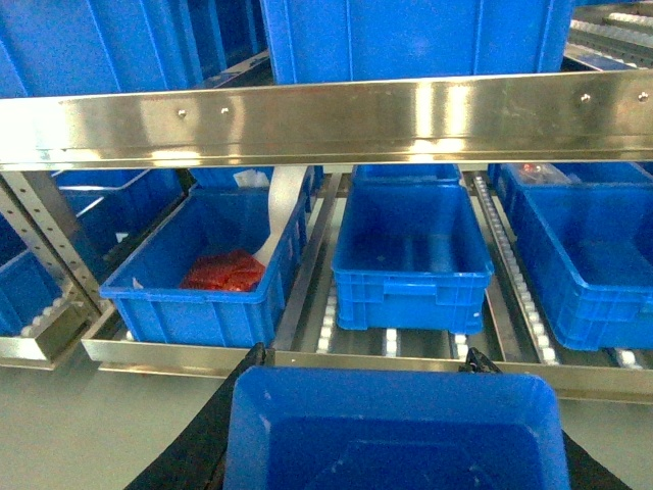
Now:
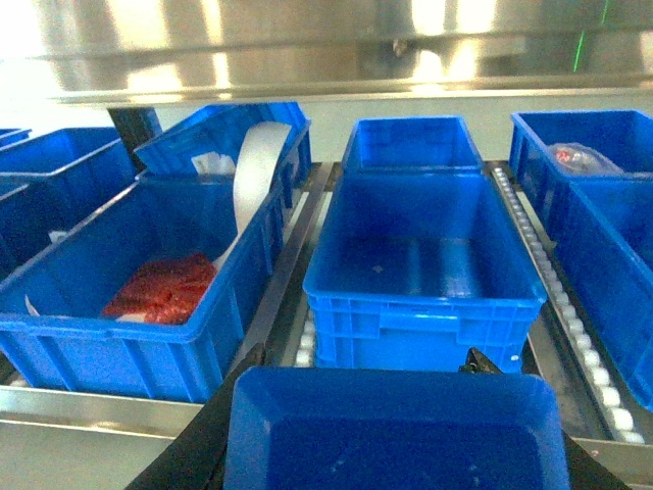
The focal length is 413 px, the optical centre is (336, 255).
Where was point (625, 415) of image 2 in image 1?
[551, 352]
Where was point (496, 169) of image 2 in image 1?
[477, 178]
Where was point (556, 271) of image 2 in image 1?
[516, 257]
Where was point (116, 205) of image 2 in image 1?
[181, 211]
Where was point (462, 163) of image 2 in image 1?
[445, 176]
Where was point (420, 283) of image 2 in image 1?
[413, 268]
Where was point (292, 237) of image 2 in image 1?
[313, 234]
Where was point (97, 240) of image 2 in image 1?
[170, 238]
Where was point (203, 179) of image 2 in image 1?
[242, 190]
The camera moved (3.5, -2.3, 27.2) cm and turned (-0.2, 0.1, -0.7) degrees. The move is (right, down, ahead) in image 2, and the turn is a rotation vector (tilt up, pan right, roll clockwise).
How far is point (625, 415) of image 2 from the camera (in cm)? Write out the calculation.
In image 1: (551, 352)
Lens distortion: small
Without the rotation = (551, 352) rotated by (0.2, -0.1, 0.7) degrees = (549, 353)
Disparity in x = 549 − 625 = -76 px
Pixels from centre = 549 − 336 = 213 px
Depth = (focal length × move right − pixels from centre × move ahead) / disparity = (413 × 3.5 − 213 × 27.2) / (-76) = (1445.5 − 5793.6) / (-76) = -4348.1 / (-76) = 57.2 cm
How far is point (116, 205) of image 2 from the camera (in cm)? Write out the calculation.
In image 1: (181, 211)
Lens distortion: small
Without the rotation = (181, 211) rotated by (0.2, -0.1, 0.7) degrees = (181, 208)
Disparity in x = 181 − 116 = 65 px
Pixels from centre = 181 − 336 = -155 px
Depth = (focal length × move right − pixels from centre × move ahead) / disparity = (413 × 3.5 − (-155) × 27.2) / 65 = (1445.5 − (-4216)) / 65 = 5661.5 / 65 = 87.1 cm
